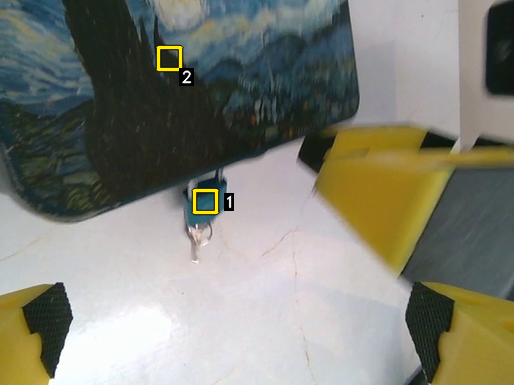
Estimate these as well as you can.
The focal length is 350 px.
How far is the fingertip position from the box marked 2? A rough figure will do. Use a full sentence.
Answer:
The straight-line distance between the gripper tips and the box marked 2 is 0.08 metres.
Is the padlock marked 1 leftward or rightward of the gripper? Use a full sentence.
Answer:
Horizontally, the padlock marked 1 is offset from the gripper to the left.
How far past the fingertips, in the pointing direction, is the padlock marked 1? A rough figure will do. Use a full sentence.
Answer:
The remaining forward travel before the fingers are even with the padlock marked 1 is 0.09 metres.
